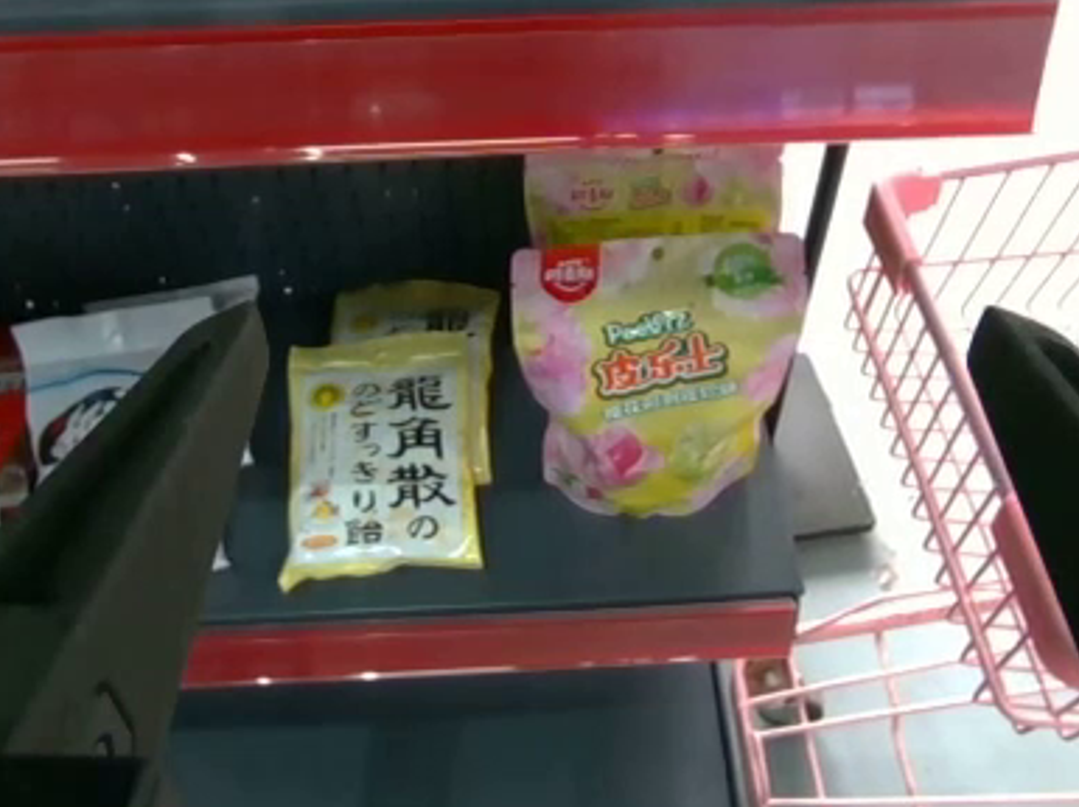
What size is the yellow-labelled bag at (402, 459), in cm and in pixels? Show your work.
True span ≈ 12.1 cm
Edge pixels: (292, 465), (465, 456)
Span in the image = √((465 − 292)² + (465 − 456)²) = 173 px
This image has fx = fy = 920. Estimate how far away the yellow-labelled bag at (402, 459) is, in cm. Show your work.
Distance from the camera = focal length × true span / span in the image = 920 × 12.1 / 173 = 64.3 cm
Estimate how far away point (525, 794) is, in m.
0.90
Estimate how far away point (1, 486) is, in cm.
62.0
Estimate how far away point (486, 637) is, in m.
0.60
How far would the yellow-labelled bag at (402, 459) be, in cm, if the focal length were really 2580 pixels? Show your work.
Distance from the camera = focal length × true span / span in the image = 2580 × 12.1 / 173 = 180.5 cm
